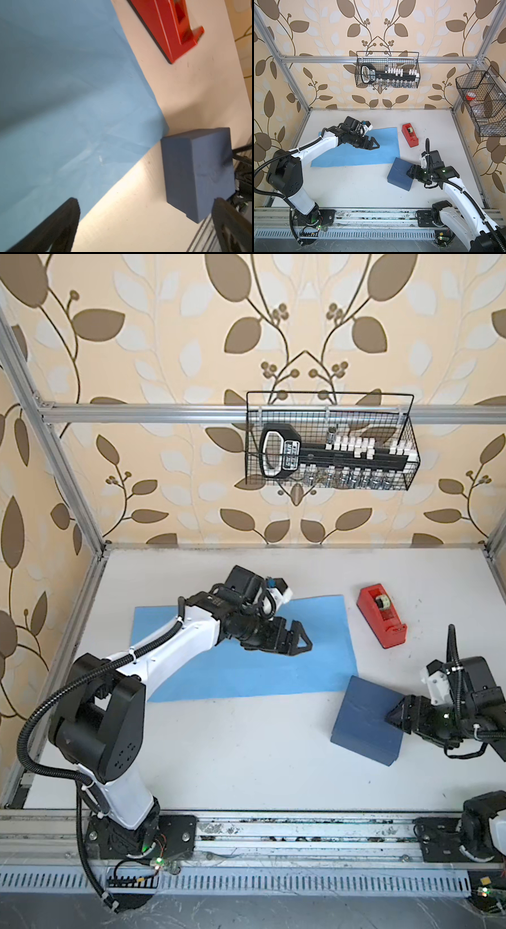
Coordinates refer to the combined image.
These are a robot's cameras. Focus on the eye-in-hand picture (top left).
Follow the gripper's pointing line: does it get within 5 centimetres of the red tape dispenser at x=171, y=28? Return JSON.
Answer:
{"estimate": false}
Along the gripper's forward direction, how far do the fingertips have left to the red tape dispenser at x=171, y=28 (cm)? Return JSON.
Answer:
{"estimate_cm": 22.6}
Find how much the paper at x=32, y=109 is above or below the end effector axis, per the wrist camera. I need it in cm. Return JSON. Count down as positive.
Answer:
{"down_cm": -2.8}
Please estimate how far the paper at x=32, y=109 lies ahead of the gripper tips along its pointing axis. I need it in cm. Return JSON.
Answer:
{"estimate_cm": 9.4}
I want to know the distance between the gripper fingertips and the box at x=195, y=175. I need it in cm. Return JSON.
Answer:
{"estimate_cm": 16.2}
